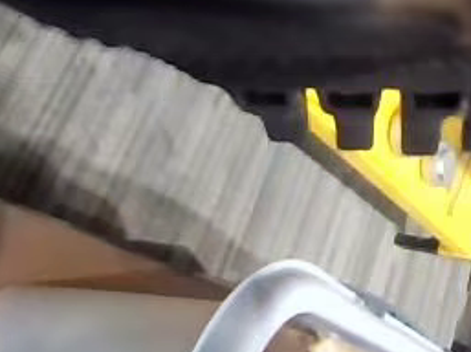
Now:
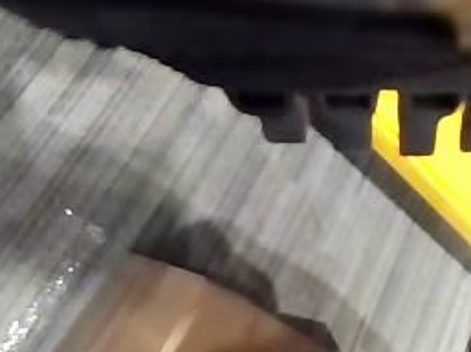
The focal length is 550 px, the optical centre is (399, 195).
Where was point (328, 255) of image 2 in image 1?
[185, 176]
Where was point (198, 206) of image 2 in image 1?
[7, 124]
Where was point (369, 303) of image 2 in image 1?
[238, 223]
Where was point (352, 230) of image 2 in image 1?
[212, 147]
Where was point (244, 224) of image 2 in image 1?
[73, 144]
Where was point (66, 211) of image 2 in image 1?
out of view
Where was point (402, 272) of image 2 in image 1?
[273, 191]
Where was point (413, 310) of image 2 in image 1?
[288, 230]
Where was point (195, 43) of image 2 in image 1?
on the gripper
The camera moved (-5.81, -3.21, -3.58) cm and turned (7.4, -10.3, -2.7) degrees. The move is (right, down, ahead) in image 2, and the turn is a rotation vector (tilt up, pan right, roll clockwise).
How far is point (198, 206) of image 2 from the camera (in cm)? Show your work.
Match in image 1: (7, 124)
Lens distortion: small
With the camera's turn undone = (7, 124) rotated by (-7.4, 10.3, 2.7) degrees = (145, 185)
Shift in x = 145 - 198 = -53 px
Pixels from centre = 145 - 399 = -254 px
Depth = (focal length · move right - pixels from centre · move ahead) / shift = (550 · (-5.81) - (-254) · (-3.58)) / (-53) = (-3195.5 - 909.32) / (-53) = -4104.82 / (-53) = 77.4 cm
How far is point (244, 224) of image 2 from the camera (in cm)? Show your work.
Match in image 1: (73, 144)
Lens distortion: small
With the camera's turn undone = (73, 144) rotated by (-7.4, 10.3, 2.7) degrees = (197, 205)
Shift in x = 197 - 244 = -47 px
Pixels from centre = 197 - 399 = -202 px
Depth = (focal length · move right - pixels from centre · move ahead) / shift = (550 · (-5.81) - (-202) · (-3.58)) / (-47) = (-3195.5 - 723.16) / (-47) = -3918.66 / (-47) = 83.4 cm
